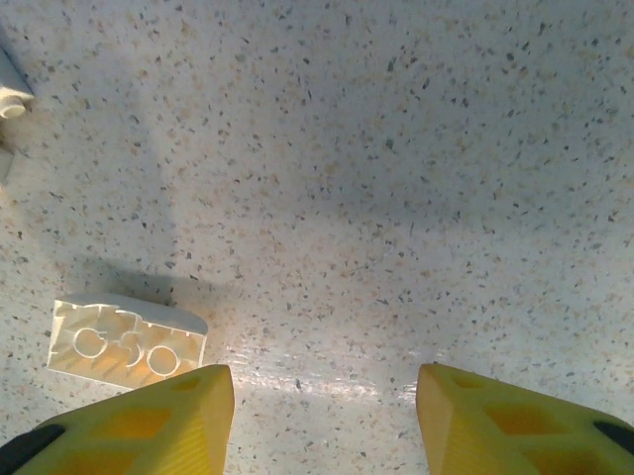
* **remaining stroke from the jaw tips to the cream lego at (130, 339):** 0.056 m
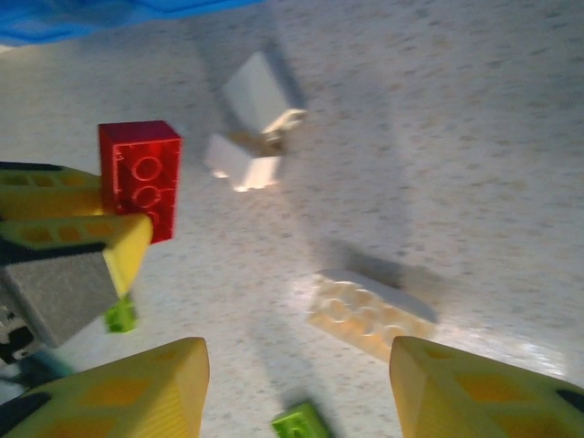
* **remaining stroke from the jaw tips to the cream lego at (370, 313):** 0.072 m
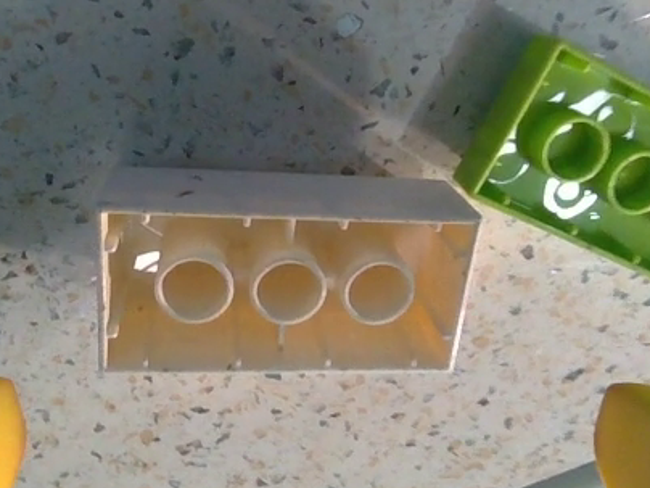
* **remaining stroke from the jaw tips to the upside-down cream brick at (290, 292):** 0.025 m
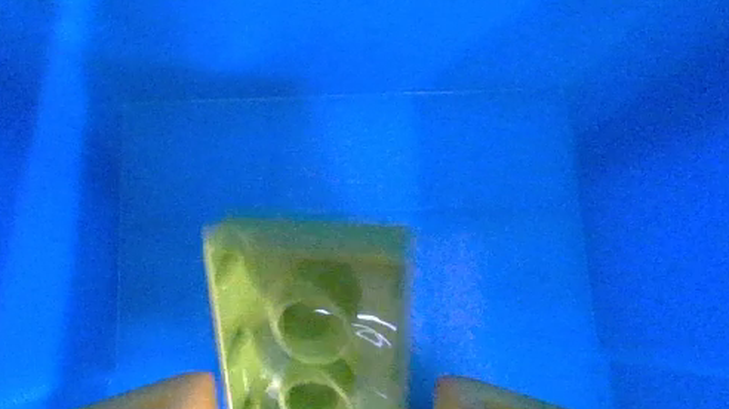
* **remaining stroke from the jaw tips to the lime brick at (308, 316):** 0.007 m
